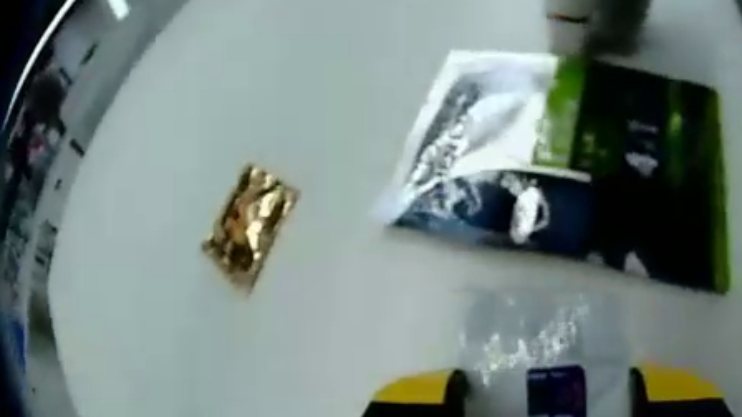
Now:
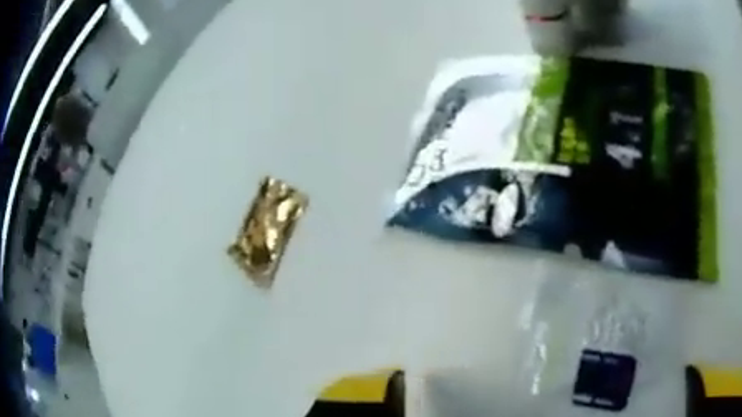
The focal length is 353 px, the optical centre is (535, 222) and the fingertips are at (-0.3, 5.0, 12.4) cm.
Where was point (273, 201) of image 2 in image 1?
[256, 194]
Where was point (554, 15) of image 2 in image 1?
[578, 17]
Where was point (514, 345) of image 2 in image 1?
[529, 354]
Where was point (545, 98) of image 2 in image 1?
[563, 101]
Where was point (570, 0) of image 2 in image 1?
[595, 4]
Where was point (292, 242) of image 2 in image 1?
[278, 239]
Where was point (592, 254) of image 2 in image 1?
[615, 262]
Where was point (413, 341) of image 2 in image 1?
[419, 352]
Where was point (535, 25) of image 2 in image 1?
[556, 26]
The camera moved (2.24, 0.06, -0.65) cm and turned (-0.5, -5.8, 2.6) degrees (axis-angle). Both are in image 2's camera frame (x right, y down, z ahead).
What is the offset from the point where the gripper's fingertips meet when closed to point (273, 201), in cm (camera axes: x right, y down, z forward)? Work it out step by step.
Match in image 1: (256, 194)
Lens distortion: large, but it mostly cancels out here
Without the rotation = (256, 194) rotated by (0.5, 5.8, -2.6) degrees = (309, 204)
Disparity in x = 309 - 273 = 36 px
Pixels from centre = 309 - 535 = -226 px
Depth = (focal length * move right - pixels from centre * move ahead) / disparity = (353 * 2.24 - (-226) * (-0.65)) / 36 = (790.72 - 146.9) / 36 = 643.82 / 36 = 17.9 cm
Right of the camera: about -16.7 cm
Down from the camera: about -1.3 cm
Offset = (right, down, depth) - fingertips = (-16.7, -1.3, 17.9) - (-0.3, 5.0, 12.4) = (-16.4, -6.3, 5.5) cm
Between the fingers? no
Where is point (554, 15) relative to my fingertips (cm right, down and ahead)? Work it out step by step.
Match in image 1: (578, 17)
Lens distortion: large, but it mostly cancels out here
Without the rotation = (578, 17) rotated by (0.5, 5.8, -2.6) degrees = (605, 7)
Disparity in x = 605 - 554 = 51 px
Pixels from centre = 605 - 535 = 70 px
Depth = (focal length * move right - pixels from centre * move ahead) / disparity = (353 * 2.24 - 70 * (-0.65)) / 51 = (790.72 - (-45.5)) / 51 = 836.22 / 51 = 16.4 cm
Right of the camera: about 1.0 cm
Down from the camera: about -10.9 cm
Offset = (right, down, depth) - fingertips = (1.0, -10.9, 16.4) - (-0.3, 5.0, 12.4) = (1.3, -15.9, 4.0) cm
Between the fingers? no
